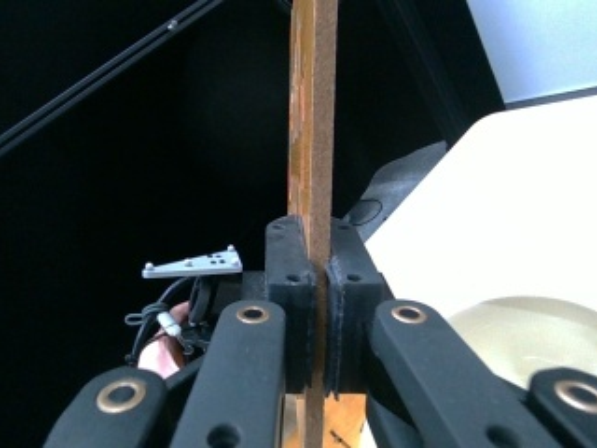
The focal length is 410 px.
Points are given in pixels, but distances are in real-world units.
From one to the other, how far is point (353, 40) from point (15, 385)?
1543 mm

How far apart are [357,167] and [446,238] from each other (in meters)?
1.343

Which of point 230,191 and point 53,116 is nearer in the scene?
point 53,116

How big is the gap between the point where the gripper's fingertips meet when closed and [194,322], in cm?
21.4

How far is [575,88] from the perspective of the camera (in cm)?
150.2

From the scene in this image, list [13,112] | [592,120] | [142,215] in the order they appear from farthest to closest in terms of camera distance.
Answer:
1. [142,215]
2. [13,112]
3. [592,120]

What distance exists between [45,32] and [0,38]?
0.105m

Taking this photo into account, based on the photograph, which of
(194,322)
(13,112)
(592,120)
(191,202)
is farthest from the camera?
(191,202)

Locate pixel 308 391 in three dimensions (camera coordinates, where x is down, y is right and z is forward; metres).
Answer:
(0.035, 0.002, 0.085)

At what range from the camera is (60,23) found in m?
1.031

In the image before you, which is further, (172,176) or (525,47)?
(525,47)

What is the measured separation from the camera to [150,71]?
44.90 inches

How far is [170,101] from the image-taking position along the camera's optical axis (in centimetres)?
118.4

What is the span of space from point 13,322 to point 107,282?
0.247 meters

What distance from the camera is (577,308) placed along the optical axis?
152mm

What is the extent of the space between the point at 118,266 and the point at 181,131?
1.457 feet

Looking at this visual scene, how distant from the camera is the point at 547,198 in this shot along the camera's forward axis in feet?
1.287

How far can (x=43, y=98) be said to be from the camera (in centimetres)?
102.0

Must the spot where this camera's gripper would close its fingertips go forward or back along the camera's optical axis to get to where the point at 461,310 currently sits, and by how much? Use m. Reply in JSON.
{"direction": "forward", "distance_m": 0.076}

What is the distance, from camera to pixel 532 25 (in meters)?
1.450

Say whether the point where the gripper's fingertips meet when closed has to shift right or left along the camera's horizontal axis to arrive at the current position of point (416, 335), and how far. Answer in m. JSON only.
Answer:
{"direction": "right", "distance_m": 0.018}

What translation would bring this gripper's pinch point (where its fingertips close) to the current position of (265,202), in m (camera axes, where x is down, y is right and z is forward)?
(-0.081, -0.117, 1.292)

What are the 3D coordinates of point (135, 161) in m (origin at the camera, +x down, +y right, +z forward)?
(-0.182, -0.475, 1.148)

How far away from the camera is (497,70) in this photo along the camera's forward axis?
5.397 feet

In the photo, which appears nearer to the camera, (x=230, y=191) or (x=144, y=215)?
(x=144, y=215)

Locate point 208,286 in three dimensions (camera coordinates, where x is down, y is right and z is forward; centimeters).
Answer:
(4.7, -6.8, 30.2)

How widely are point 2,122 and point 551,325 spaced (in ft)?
3.980
